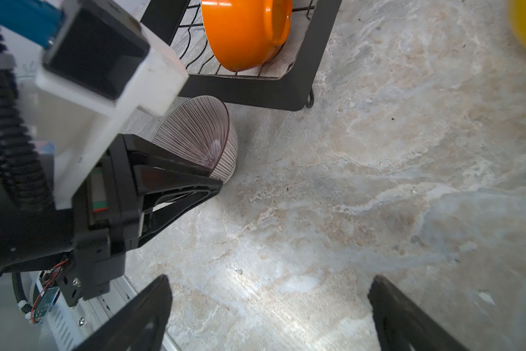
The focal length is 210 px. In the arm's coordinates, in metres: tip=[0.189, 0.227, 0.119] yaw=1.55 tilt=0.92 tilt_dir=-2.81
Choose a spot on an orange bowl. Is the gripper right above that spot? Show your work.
Orange bowl: at (247, 8)
Spot straight below the gripper: (324, 273)
Gap right in the image ≈ -0.035 m
Gap up in the image ≈ 0.217 m
Image right, in the arm's axes = (cos(yaw), sin(yaw)) = (cos(1.55), sin(1.55)) = (0.021, 1.000)
Image up, in the arm's axes = (-sin(yaw), cos(yaw)) = (-1.000, 0.021)
Move = gap right × image right + gap up × image up = -0.035 × (0.021, 1.000) + 0.217 × (-1.000, 0.021) = (-0.218, -0.030) m
New position = tip + move = (0.189, 0.227) + (-0.218, -0.030) = (-0.029, 0.197) m
Distance to move = √((-0.218)² + (-0.030)²) = 0.220 m
Lined up (within 0.02 m)? 0.220 ≥ 0.02, so no
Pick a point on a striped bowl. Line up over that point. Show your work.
Striped bowl: at (197, 132)
Spot straight below the gripper: (324, 273)
Gap right in the image ≈ -0.132 m
Gap up in the image ≈ 0.142 m
Image right, in the arm's axes = (cos(yaw), sin(yaw)) = (cos(1.55), sin(1.55)) = (0.021, 1.000)
Image up, in the arm's axes = (-sin(yaw), cos(yaw)) = (-1.000, 0.021)
Move = gap right × image right + gap up × image up = -0.132 × (0.021, 1.000) + 0.142 × (-1.000, 0.021) = (-0.145, -0.129) m
New position = tip + move = (0.189, 0.227) + (-0.145, -0.129) = (0.044, 0.098) m
Distance to move = √((-0.145)² + (-0.129)²) = 0.194 m
Already lined up (within 0.02 m)? 0.194 ≥ 0.02, so no
